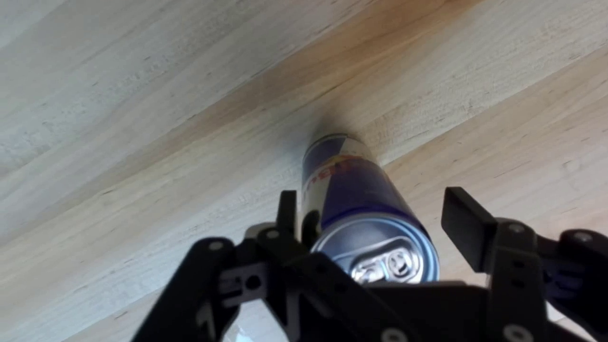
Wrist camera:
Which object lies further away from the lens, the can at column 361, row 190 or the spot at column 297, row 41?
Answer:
the spot at column 297, row 41
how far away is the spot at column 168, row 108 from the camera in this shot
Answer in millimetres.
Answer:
approx. 237mm
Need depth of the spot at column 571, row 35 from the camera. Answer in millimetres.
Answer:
approx. 225mm
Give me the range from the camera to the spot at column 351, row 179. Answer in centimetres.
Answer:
approx. 16.5cm
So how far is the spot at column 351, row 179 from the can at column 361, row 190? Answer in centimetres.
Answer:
approx. 1.2cm
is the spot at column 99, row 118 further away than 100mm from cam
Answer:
yep
